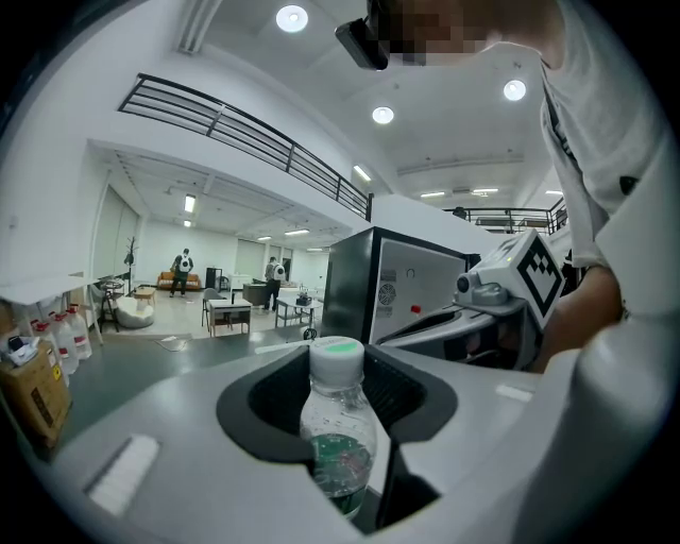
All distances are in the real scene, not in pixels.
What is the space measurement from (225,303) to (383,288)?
98.64 inches

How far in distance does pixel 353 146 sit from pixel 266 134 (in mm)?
2932

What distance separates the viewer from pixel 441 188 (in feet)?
21.571

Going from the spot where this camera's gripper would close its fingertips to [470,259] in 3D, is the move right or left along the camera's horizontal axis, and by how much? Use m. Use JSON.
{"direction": "right", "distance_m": 0.475}

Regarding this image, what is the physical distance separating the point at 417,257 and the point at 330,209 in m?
3.408

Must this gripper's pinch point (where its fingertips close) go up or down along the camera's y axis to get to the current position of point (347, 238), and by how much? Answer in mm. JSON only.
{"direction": "up", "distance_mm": 147}

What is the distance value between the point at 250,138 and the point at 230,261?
535.9 centimetres

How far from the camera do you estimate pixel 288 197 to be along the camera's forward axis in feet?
8.959

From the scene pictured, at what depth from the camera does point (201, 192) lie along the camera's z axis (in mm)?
2570

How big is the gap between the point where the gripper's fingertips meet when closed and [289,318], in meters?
3.189

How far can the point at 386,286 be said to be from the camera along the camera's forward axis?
61.4cm

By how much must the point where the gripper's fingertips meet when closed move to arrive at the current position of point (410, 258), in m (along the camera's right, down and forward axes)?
(0.264, -0.087, 0.434)

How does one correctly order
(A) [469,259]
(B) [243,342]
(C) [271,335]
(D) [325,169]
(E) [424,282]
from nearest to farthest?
(A) [469,259] < (E) [424,282] < (B) [243,342] < (C) [271,335] < (D) [325,169]

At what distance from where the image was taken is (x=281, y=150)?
267.3 centimetres

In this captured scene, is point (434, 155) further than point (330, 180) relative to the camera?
Yes

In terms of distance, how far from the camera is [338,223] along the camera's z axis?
401.2 cm

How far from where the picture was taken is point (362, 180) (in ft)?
20.641

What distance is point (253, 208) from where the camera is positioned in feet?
11.839

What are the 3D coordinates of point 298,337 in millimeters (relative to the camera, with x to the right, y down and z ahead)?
(-609, 1166, 2545)

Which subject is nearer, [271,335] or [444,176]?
[271,335]

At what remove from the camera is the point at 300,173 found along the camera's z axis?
313.3 centimetres

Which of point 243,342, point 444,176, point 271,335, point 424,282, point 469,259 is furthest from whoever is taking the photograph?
point 444,176

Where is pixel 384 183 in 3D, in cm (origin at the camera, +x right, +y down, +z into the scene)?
(201.4, -344.2, 594.2)

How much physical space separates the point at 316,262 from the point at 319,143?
5.630m

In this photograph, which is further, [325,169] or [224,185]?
[325,169]

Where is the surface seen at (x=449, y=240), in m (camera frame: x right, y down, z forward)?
(2.923, -0.694, 3.541)

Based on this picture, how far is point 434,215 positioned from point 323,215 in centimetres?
298.1
